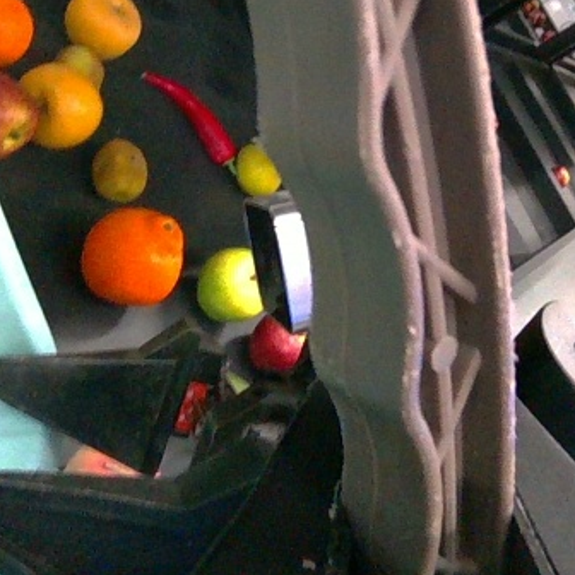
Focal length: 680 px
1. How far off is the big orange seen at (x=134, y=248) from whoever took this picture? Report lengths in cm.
Estimated at 61.2 centimeters.
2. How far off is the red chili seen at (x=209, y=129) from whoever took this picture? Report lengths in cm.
Estimated at 86.9 centimeters.
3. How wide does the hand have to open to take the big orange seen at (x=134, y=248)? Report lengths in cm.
Close to 9.1 centimeters.
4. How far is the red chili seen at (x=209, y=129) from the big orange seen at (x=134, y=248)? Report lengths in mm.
292 millimeters
